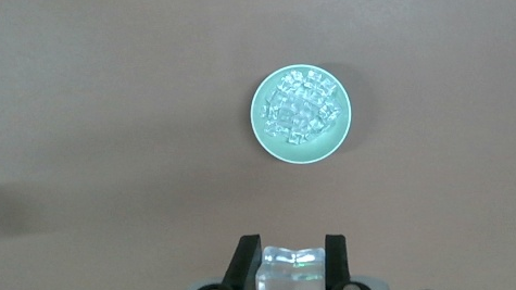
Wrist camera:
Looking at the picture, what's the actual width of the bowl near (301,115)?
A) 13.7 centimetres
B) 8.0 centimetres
A) 13.7 centimetres
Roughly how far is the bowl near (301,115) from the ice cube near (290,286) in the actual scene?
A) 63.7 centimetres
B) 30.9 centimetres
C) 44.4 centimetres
C) 44.4 centimetres
